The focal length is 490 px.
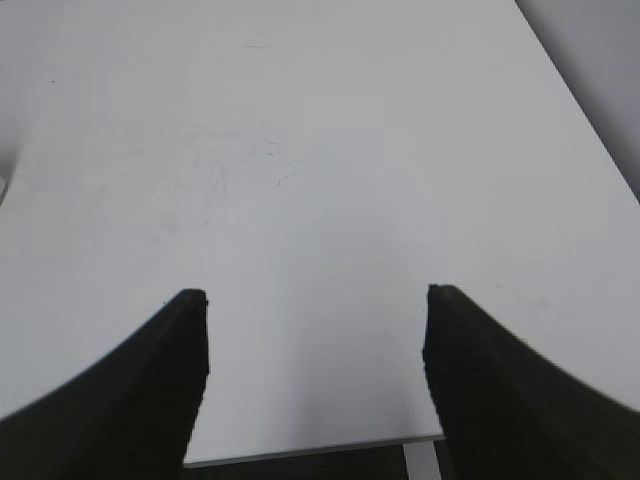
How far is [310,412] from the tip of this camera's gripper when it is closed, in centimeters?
23.2

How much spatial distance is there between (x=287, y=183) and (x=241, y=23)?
0.893 ft

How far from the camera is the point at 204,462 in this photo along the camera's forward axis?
0.313m

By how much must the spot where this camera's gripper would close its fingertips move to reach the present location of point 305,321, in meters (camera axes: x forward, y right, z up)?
(0.248, -0.011, -0.050)

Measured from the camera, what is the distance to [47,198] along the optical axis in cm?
44.7

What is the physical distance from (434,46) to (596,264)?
1.018 feet

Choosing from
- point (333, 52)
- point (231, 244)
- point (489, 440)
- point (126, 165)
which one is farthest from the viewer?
point (333, 52)

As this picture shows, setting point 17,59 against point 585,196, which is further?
point 17,59

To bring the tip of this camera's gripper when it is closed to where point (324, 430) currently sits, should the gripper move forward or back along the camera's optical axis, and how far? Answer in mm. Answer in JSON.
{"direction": "forward", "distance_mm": 202}

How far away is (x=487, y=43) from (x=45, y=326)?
1.746 ft

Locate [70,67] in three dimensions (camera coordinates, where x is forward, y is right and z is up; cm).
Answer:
(56.3, -28.6, 17.5)

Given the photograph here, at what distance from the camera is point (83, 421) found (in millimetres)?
68

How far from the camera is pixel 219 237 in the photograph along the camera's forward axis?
16.42 inches

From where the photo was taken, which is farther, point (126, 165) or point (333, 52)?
point (333, 52)

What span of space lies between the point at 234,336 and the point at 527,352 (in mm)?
300

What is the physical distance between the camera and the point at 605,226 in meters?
0.416

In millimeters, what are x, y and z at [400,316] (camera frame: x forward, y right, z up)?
(370, 59, -71)

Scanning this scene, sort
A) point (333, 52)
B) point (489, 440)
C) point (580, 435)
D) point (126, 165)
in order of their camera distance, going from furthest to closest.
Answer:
point (333, 52)
point (126, 165)
point (489, 440)
point (580, 435)

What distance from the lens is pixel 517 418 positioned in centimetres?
7.2

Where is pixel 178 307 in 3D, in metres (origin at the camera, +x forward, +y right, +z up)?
(0.104, -0.030, -0.018)

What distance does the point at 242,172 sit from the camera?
0.462 m

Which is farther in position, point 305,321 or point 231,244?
point 231,244

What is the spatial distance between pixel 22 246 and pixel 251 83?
0.903ft

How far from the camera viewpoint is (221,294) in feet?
1.260

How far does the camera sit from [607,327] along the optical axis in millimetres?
363

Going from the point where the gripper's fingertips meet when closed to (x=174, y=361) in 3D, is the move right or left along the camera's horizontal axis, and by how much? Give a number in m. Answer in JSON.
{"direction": "left", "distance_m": 0.028}

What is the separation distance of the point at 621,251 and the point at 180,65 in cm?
47.9
